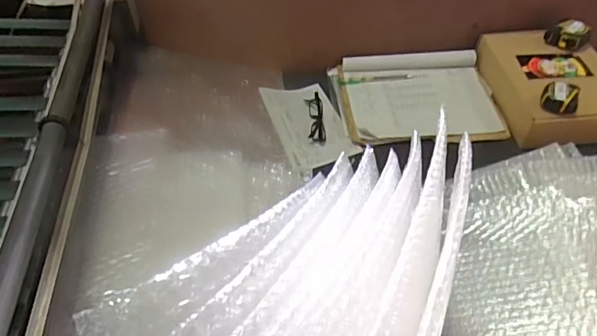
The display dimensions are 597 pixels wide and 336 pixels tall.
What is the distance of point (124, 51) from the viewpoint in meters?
0.873

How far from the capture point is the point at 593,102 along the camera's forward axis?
835 millimetres

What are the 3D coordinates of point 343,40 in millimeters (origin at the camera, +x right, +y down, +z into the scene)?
(98, -279, 1024)

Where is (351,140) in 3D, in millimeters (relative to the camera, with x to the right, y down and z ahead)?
(101, -52, 885)

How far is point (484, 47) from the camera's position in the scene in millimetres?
974

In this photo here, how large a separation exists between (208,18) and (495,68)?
1.865ft

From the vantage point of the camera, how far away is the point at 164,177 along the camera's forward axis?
2.084 feet

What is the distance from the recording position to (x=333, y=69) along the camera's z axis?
100.7 centimetres

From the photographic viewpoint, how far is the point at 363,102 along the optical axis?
93.6cm

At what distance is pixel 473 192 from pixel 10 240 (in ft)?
2.081

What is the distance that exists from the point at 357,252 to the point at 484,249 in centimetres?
44.4

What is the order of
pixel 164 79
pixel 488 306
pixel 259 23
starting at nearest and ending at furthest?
pixel 488 306 < pixel 164 79 < pixel 259 23

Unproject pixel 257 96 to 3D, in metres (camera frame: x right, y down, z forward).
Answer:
(-0.082, -0.141, 0.926)

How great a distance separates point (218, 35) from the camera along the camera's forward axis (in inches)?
36.89

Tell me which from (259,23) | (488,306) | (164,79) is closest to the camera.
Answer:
(488,306)

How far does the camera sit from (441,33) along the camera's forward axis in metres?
1.021

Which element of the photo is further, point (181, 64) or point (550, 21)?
point (550, 21)

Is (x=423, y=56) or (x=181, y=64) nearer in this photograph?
(x=181, y=64)

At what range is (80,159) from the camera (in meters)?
0.549

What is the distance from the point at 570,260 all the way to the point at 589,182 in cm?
15.0

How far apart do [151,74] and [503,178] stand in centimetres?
64.4

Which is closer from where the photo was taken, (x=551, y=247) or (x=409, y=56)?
(x=551, y=247)

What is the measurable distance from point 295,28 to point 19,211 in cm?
67.8
